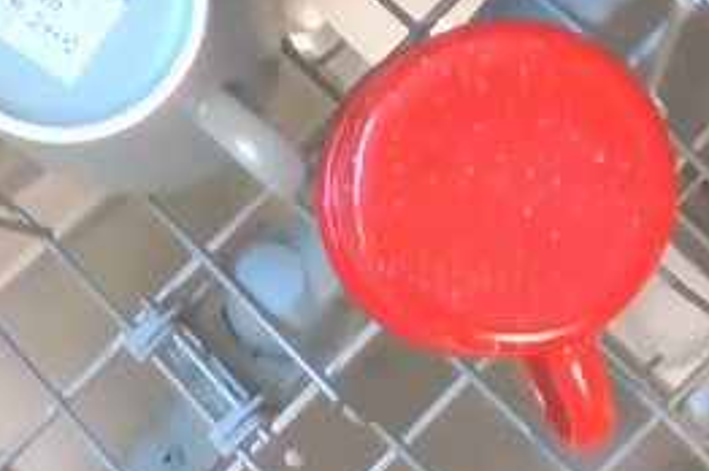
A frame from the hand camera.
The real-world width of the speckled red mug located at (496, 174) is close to 8.2 cm.
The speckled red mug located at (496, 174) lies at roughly 38.1 cm from the camera.
